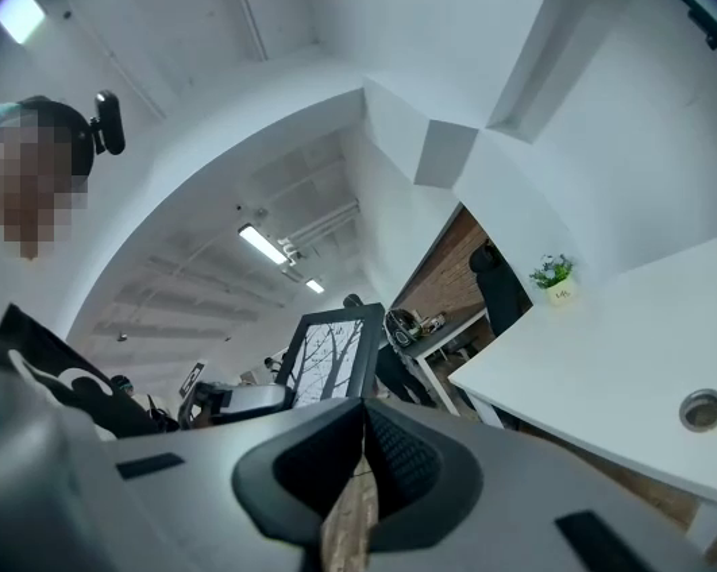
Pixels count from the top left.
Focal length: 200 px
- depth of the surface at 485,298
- 1.27 metres
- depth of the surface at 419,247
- 1.96 metres
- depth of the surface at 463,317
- 1.57 metres
